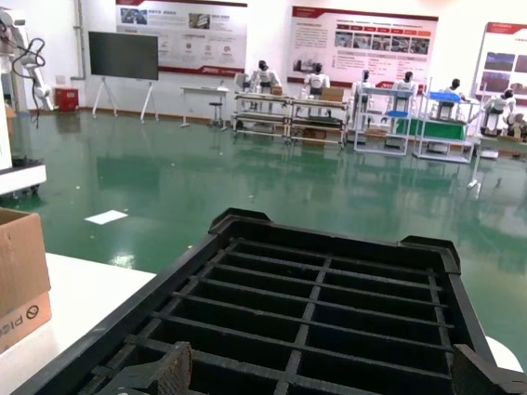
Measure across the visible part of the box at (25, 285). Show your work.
Physical size ≈ 17.0 cm
Endpoints: (25, 212), (25, 336)
Size in the image = 336 - 212 = 124 px
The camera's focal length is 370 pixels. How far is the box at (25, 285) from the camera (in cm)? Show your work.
Distance from the camera = focal length · physical size / size in the image = 370 · 17.0 / 124 = 50.7 cm
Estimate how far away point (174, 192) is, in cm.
337.2
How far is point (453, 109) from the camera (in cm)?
514.9
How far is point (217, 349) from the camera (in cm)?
34.7
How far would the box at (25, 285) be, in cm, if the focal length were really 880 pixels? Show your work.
Distance from the camera = focal length · physical size / size in the image = 880 · 17.0 / 124 = 120.6 cm
